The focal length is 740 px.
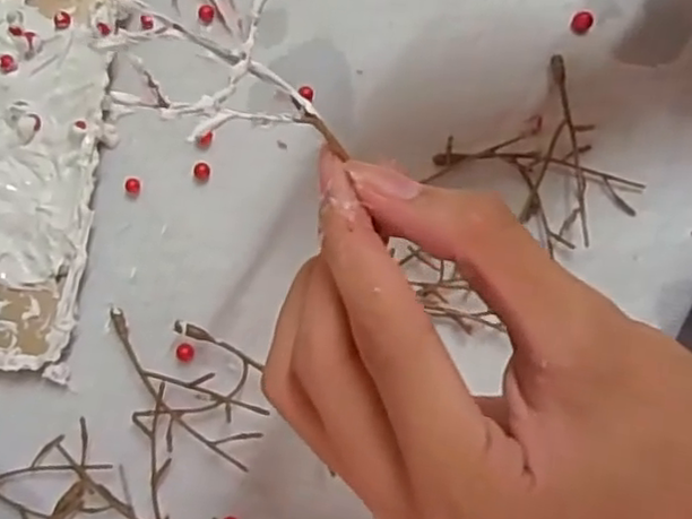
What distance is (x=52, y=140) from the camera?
301mm

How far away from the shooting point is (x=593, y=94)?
327mm

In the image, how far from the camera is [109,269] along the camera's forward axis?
29.9 cm

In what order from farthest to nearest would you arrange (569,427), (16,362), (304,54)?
(304,54) → (16,362) → (569,427)

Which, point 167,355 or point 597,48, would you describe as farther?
point 597,48

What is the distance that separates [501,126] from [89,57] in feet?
0.58

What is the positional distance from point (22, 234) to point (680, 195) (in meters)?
0.27

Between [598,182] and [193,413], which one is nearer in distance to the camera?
[193,413]

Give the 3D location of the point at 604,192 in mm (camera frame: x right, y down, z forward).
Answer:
(105, -28, 323)

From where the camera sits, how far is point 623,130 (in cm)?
32.7

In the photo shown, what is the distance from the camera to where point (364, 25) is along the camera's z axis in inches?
12.84

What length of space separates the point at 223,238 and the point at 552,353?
0.17m

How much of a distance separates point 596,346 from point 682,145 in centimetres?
19.2

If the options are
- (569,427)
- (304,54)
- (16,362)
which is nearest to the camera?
(569,427)

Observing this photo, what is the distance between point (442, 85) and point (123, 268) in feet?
0.52

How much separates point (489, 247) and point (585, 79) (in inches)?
7.49

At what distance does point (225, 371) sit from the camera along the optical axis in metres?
0.30

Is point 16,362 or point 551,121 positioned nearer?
point 16,362

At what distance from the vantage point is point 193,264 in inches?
11.96

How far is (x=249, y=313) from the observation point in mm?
300

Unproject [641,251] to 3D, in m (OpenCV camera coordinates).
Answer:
(0.118, -0.004, 0.320)

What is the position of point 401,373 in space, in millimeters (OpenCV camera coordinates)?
(11, 24, 160)

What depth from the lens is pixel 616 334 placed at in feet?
0.57
